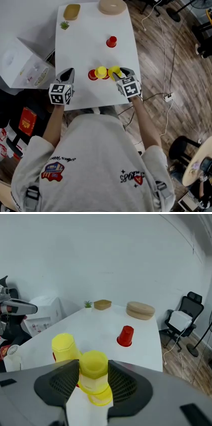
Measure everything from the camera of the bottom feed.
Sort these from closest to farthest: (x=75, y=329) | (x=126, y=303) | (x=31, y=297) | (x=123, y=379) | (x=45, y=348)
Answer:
(x=123, y=379) < (x=45, y=348) < (x=75, y=329) < (x=31, y=297) < (x=126, y=303)

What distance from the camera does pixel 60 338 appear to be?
0.136 metres

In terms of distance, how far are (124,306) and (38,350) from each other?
1013 mm

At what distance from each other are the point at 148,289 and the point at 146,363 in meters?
1.064

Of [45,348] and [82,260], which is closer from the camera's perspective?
[45,348]

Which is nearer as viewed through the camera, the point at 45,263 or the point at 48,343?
the point at 48,343

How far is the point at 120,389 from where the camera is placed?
6.9 cm

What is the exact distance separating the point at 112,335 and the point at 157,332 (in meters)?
0.312

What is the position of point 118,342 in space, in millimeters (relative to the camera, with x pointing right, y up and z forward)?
(58, -106, 352)

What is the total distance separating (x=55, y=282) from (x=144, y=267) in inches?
41.87

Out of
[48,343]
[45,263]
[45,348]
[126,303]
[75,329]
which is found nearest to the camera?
[45,348]

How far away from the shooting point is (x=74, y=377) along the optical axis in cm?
8.6

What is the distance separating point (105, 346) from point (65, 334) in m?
0.221

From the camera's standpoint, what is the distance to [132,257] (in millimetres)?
728

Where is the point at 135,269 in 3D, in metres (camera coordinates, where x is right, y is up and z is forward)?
(0.372, 0.605, 0.816)

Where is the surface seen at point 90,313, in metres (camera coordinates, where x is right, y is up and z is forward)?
(-0.121, 0.052, 0.580)

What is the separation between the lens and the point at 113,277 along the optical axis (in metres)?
0.799

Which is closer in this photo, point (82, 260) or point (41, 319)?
point (41, 319)

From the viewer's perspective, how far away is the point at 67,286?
0.696 metres

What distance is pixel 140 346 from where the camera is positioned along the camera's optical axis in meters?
0.346

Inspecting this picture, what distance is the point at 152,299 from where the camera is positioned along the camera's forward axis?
1129mm

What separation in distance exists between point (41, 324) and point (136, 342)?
2.415 ft

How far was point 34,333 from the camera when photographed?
540 mm
